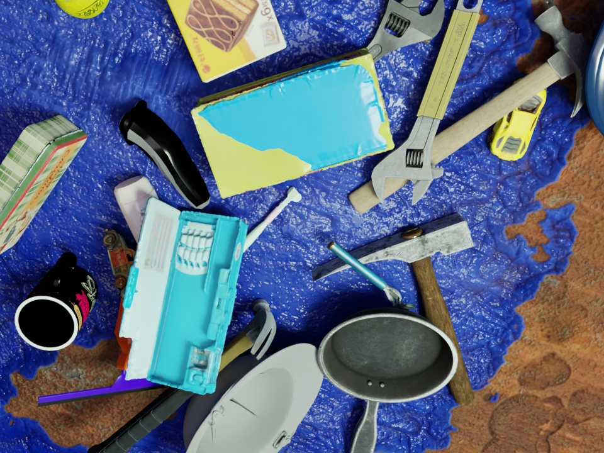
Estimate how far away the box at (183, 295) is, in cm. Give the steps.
Opposite edges: (199, 212), (159, 384)
Physical size ≈ 21.9 cm
Apparent size = sqrt((199 - 159)^2 + (384 - 212)^2) = 177 px
Focal length ≈ 580 px
Distance from the camera = focal length * physical size / apparent size = 580 * 21.9 / 177 = 71.8 cm
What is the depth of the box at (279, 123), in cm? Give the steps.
Opposite edges: (204, 151), (383, 98)
Physical size ≈ 22.7 cm
Apparent size = sqrt((383 - 204)^2 + (151 - 98)^2) = 187 px
Distance from the camera = focal length * physical size / apparent size = 580 * 22.7 / 187 = 70.4 cm
